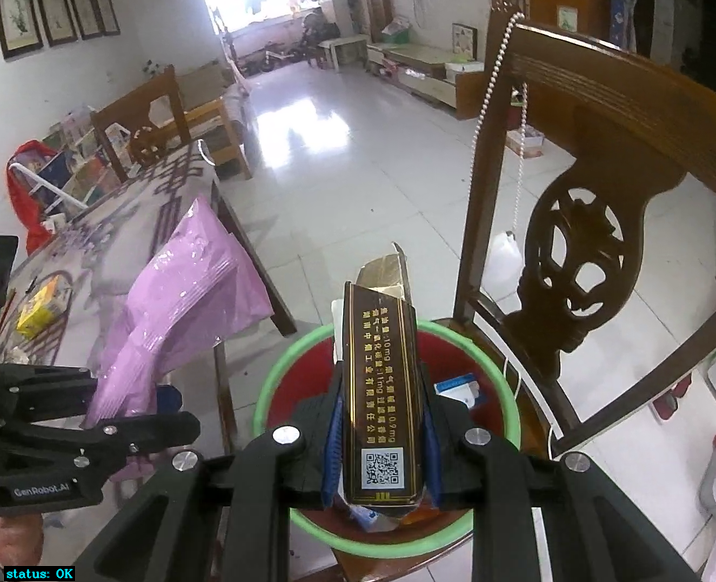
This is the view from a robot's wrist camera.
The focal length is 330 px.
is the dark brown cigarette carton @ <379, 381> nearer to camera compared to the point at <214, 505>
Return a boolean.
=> False
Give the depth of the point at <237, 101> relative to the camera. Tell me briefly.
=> 2.49 m from the camera.
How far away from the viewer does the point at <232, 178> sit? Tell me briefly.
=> About 2.11 m.
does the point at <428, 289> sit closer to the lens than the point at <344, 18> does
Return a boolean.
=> True
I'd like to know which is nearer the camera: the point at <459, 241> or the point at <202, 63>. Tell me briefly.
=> That's the point at <459, 241>.
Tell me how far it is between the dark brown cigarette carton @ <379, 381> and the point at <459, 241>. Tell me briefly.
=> Looks like 1.33 m.
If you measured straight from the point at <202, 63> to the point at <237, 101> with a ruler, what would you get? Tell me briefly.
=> It comes to 1.03 m.
